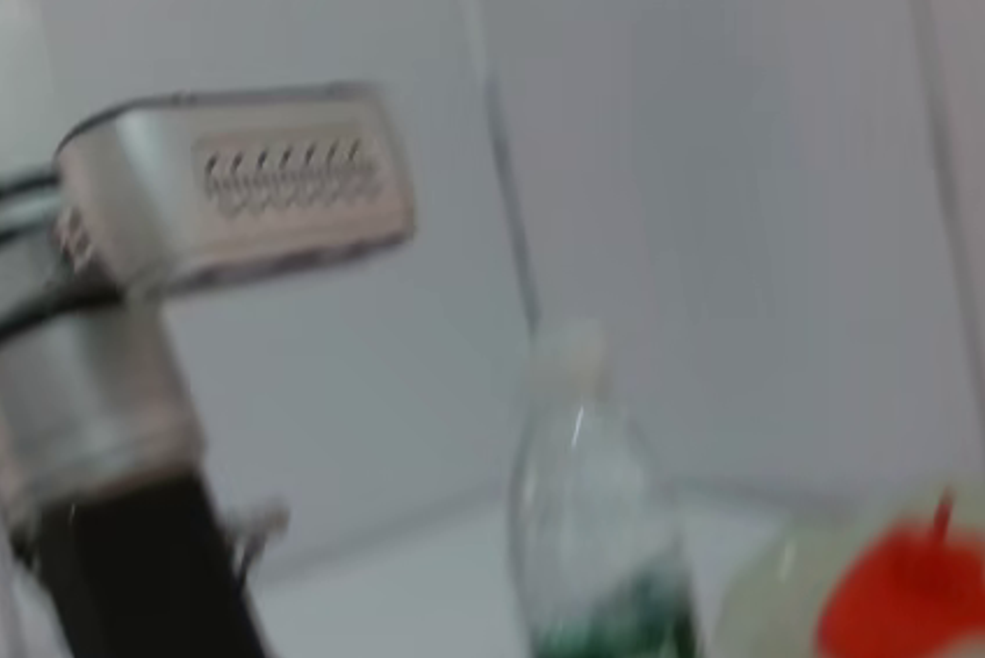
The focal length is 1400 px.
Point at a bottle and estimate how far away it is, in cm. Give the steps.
Location: (605, 582)
Endpoints: (517, 578), (681, 547)
Apparent span = sqrt((681 - 517)**2 + (578 - 547)**2) = 167 px
Real span ~ 5.6 cm
Distance from the camera = focal length * real span / apparent span = 1400 * 5.6 / 167 = 46.9 cm
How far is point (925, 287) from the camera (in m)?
0.738
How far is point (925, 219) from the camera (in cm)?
72.8
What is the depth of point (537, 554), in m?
0.470
